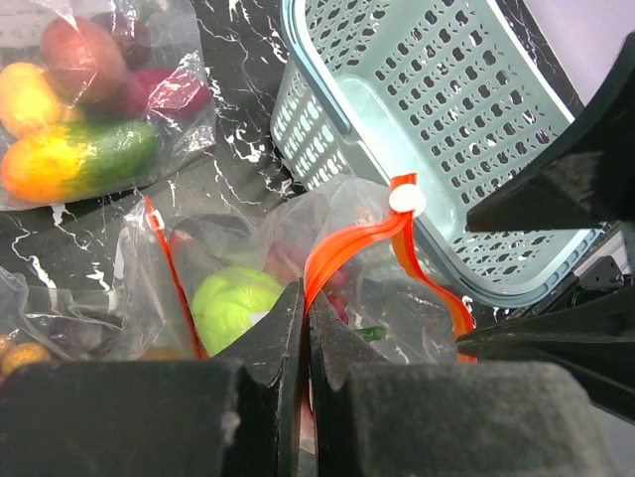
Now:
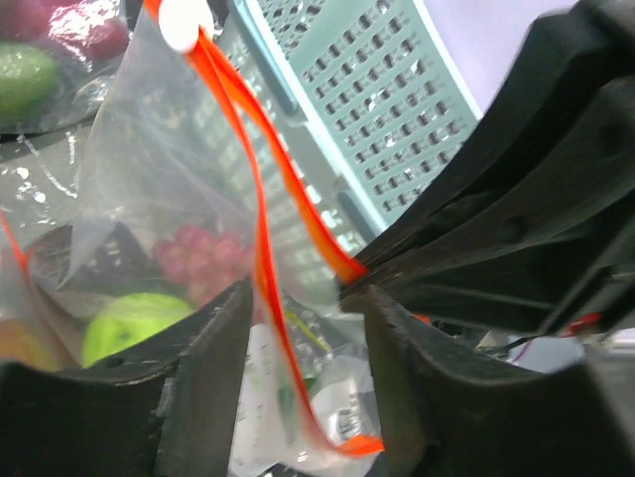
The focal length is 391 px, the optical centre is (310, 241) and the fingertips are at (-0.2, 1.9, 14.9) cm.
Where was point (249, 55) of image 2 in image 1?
[307, 88]
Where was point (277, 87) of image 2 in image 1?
[333, 113]
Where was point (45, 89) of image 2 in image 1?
[149, 153]
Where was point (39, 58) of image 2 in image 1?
[142, 130]
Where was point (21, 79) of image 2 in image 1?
[131, 150]
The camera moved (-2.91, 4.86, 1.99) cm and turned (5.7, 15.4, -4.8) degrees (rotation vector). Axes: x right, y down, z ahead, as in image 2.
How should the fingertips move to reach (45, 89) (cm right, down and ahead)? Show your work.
In image 1: (149, 153)
Lens distortion: small
Corrected for the turn = (149, 153) rotated by (-5.7, -15.4, 4.8) degrees = (21, 163)
Parallax in y = 163 - 89 = 74 px
Pixels from centre = 163 - 241 = -78 px
Depth = (focal length * move down - pixels from centre * move ahead) / parallax = (391 * 4.86 - (-78) * 1.99) / 74 = (1900.26 - (-155.22)) / 74 = 2055.48 / 74 = 27.8 cm
Right of the camera ~ -19.2 cm
Down from the camera ~ -10.9 cm
Offset = (right, down, depth) - fingertips = (-19.2, -10.9, 27.8) - (-0.2, 1.9, 14.9) = (-19.0, -12.8, 12.9) cm
Would closing now pinch that exact spot? no
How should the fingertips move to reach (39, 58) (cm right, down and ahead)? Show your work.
In image 1: (142, 130)
Lens distortion: small
Corrected for the turn = (142, 130) rotated by (-5.7, -15.4, 4.8) degrees = (15, 136)
Parallax in y = 136 - 58 = 78 px
Pixels from centre = 136 - 241 = -105 px
Depth = (focal length * move down - pixels from centre * move ahead) / parallax = (391 * 4.86 - (-105) * 1.99) / 78 = (1900.26 - (-208.95)) / 78 = 2109.21 / 78 = 27.0 cm
Right of the camera ~ -19.1 cm
Down from the camera ~ -12.9 cm
Offset = (right, down, depth) - fingertips = (-19.1, -12.9, 27.0) - (-0.2, 1.9, 14.9) = (-18.9, -14.8, 12.1) cm
Would closing now pinch that exact spot? no
